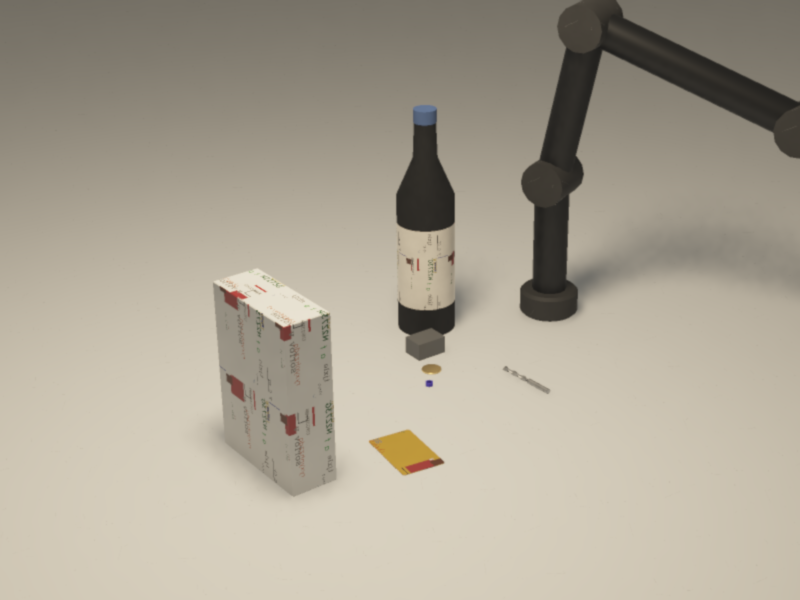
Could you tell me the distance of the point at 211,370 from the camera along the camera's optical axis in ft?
6.05

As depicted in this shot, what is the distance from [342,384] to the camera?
5.923 feet

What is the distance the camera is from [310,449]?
61.76 inches

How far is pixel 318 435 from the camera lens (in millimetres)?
1569

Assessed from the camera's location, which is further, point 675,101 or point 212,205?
point 675,101

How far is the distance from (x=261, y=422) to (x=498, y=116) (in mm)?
1295

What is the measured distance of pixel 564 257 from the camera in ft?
6.36

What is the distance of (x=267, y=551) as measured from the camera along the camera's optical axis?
1.49 meters

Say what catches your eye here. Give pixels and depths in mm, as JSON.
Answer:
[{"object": "block", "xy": [425, 344], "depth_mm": 1854}, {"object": "box", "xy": [276, 380], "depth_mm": 1534}]

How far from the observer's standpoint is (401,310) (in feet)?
6.31

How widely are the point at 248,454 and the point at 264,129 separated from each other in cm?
116.9

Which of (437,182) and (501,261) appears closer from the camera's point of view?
(437,182)

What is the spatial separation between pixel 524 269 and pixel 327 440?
24.50 inches

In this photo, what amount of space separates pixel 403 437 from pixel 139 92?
145.6cm

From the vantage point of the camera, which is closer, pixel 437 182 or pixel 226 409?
pixel 226 409

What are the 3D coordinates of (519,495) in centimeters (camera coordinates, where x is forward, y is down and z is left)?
(157.4, 21.1, -12.9)

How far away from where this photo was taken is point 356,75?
9.848 feet

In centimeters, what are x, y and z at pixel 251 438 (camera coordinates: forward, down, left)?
(162.1, 15.4, 16.5)
